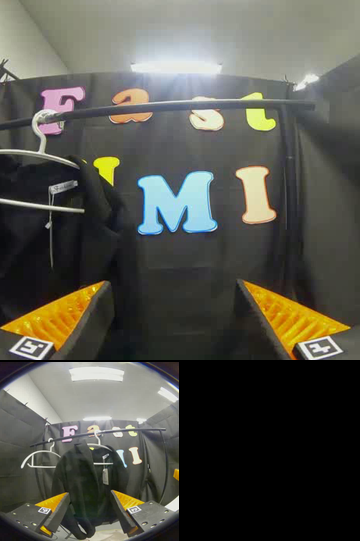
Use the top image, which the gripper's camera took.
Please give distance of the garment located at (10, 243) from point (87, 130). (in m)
0.950
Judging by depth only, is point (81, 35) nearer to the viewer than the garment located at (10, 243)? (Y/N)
N
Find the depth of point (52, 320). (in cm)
9.2
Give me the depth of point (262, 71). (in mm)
2713
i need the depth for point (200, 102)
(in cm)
37.8
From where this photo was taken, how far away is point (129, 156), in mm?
1156
